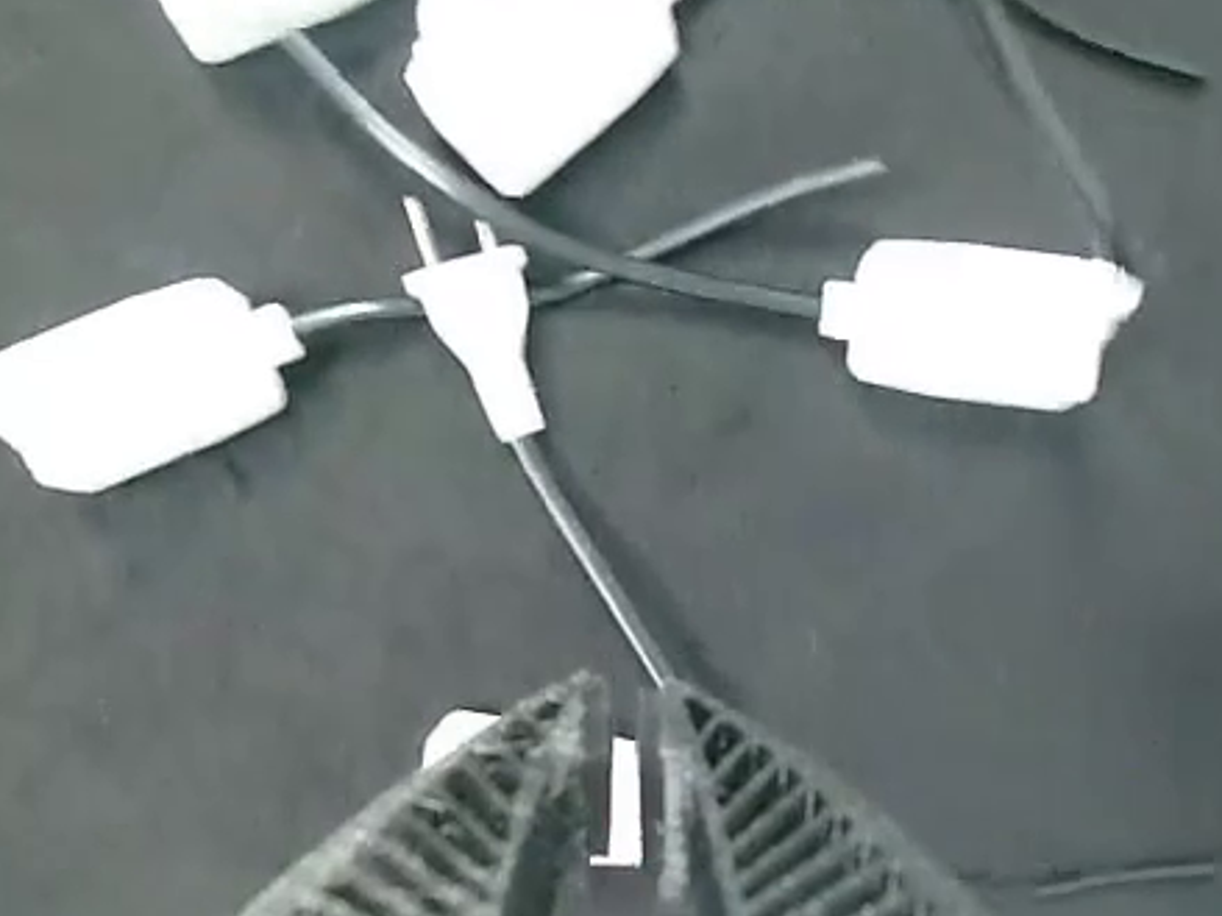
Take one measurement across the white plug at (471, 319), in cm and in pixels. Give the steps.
Physical size ≈ 2.2 cm
Edges: (428, 324), (531, 314)
Size in pixels = √((531 − 428)² + (324 − 314)²) = 103 px
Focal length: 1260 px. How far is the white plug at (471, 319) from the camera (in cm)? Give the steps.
Distance = focal length × physical size ÷ size in pixels = 1260 × 2.2 ÷ 103 = 26.9 cm
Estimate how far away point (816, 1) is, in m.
0.283
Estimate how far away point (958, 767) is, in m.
0.284
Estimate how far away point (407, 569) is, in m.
0.276
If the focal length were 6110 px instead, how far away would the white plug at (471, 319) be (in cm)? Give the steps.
Distance = focal length × physical size ÷ size in pixels = 6110 × 2.2 ÷ 103 = 130.5 cm
